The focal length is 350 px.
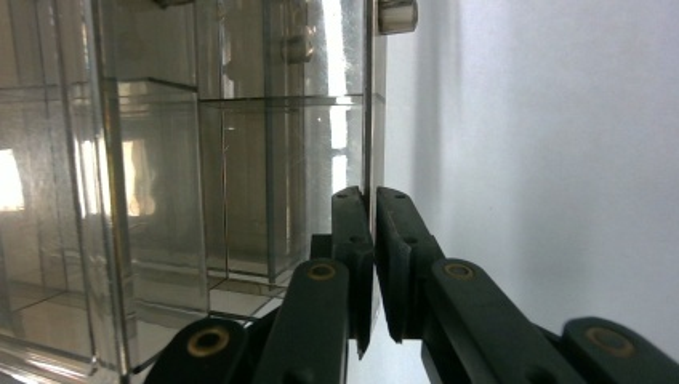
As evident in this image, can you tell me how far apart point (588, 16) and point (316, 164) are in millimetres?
123

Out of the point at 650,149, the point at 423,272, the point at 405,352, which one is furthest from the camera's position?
the point at 405,352

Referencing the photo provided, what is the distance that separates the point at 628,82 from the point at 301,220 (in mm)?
144

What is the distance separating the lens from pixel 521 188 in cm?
14.2

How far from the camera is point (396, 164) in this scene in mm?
157

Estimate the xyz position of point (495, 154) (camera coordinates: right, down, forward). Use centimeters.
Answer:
(6.4, -1.6, 14.3)

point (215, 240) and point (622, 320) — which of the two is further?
point (215, 240)

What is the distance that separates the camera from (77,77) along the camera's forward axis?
0.233 feet

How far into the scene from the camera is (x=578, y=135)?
0.133m

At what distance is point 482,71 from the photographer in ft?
0.463

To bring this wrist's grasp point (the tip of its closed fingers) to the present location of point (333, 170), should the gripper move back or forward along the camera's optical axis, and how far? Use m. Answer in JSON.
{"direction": "forward", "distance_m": 0.054}

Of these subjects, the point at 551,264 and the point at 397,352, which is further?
the point at 397,352

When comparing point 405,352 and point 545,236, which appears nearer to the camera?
point 545,236

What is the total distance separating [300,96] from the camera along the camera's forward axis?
0.526ft

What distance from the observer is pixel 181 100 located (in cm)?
9.9

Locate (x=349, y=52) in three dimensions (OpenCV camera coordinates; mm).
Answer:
(5, -64, 158)

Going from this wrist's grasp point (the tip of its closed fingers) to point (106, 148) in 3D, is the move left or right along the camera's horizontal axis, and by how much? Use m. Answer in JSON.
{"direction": "left", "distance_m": 0.059}

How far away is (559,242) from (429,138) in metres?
0.067

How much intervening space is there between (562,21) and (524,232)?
8.3 cm

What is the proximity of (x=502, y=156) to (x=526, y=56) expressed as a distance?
0.040m

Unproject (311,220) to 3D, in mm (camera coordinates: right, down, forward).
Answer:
(-14, 14, 174)

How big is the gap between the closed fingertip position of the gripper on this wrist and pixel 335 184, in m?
0.057

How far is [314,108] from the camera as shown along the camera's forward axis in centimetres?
16.7

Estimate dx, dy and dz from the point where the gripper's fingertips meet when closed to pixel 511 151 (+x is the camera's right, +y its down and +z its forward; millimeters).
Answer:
(61, -24, 28)

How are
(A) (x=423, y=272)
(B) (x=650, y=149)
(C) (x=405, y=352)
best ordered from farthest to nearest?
(C) (x=405, y=352) → (B) (x=650, y=149) → (A) (x=423, y=272)

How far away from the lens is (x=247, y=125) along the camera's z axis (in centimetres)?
16.6
